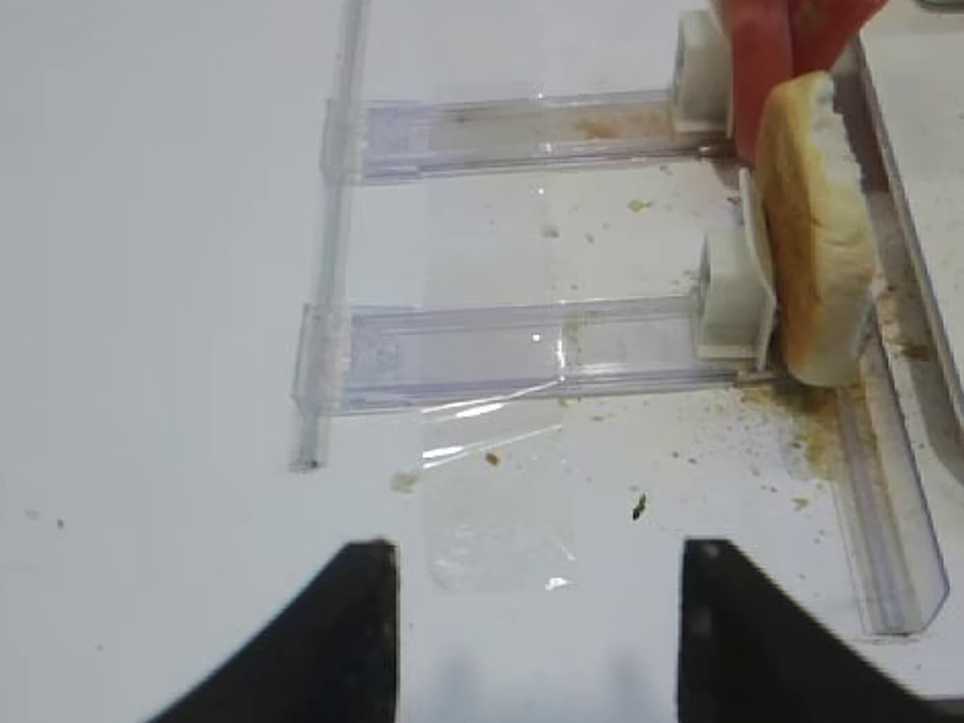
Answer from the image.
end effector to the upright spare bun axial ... 15 cm
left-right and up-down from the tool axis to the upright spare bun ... 7 cm to the right, 2 cm up
